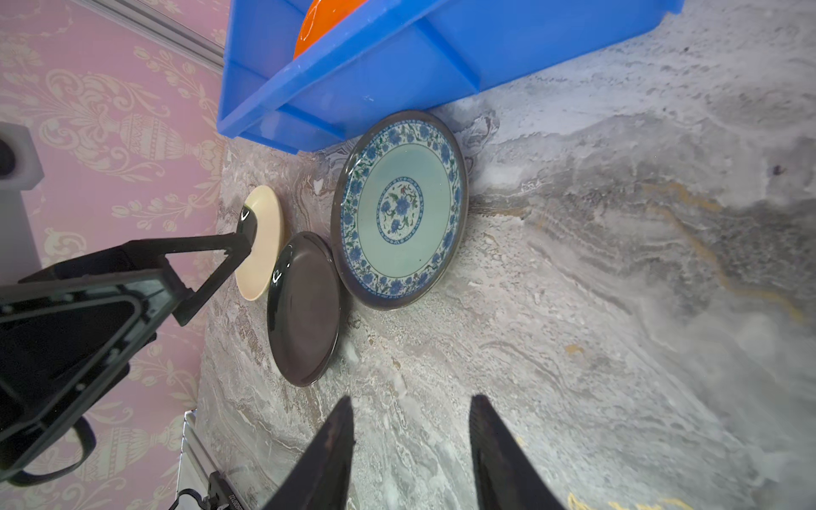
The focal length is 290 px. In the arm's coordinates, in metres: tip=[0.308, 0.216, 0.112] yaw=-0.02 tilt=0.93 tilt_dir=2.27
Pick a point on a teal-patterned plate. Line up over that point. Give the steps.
Teal-patterned plate: at (400, 209)
Going straight down, the gripper lands at: (522, 367)
Offset right in the image ≈ -0.094 m
Offset up in the image ≈ 0.110 m
Image right, in the arm's axes = (cos(yaw), sin(yaw)) = (cos(-0.02), sin(-0.02)) = (1.000, -0.020)
Image up, in the arm's axes = (-sin(yaw), cos(yaw)) = (0.020, 1.000)
Move = offset right × image right + offset up × image up = -0.094 × (1.000, -0.020) + 0.110 × (0.020, 1.000) = (-0.092, 0.112) m
Goal = tip + move = (0.308, 0.216) + (-0.092, 0.112) = (0.216, 0.328) m
Length of the move = √((-0.092)² + 0.112²) = 0.145 m
Lined up before the move (within 0.02 m)? 0.145 ≥ 0.02, so no
